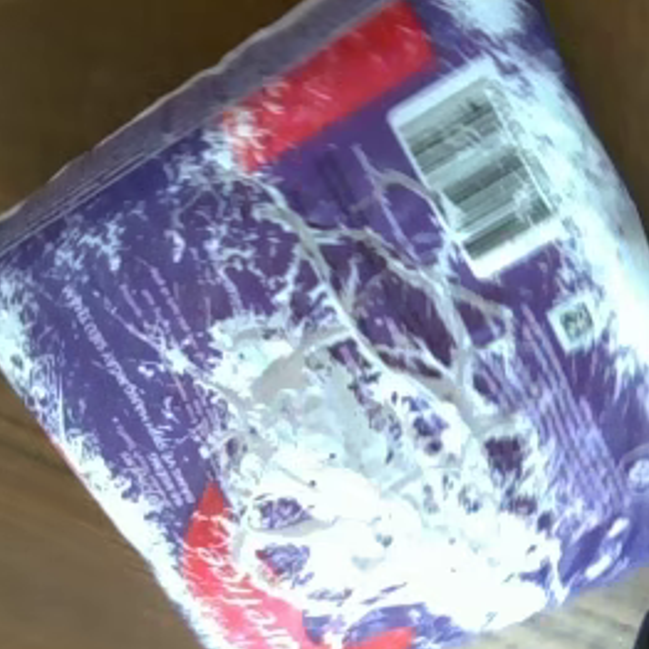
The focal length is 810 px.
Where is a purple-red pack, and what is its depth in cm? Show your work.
Position in the image: (330, 320)
Endpoints: (216, 67), (482, 629)
Size in pixels = √((482 − 216)² + (629 − 67)²) = 622 px
Real size ≈ 11.9 cm
Depth = focal length × real size ÷ size in pixels = 810 × 11.9 ÷ 622 = 15.5 cm
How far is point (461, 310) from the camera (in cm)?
13.9
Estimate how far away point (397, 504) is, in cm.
14.9
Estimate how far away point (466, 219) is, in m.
0.135
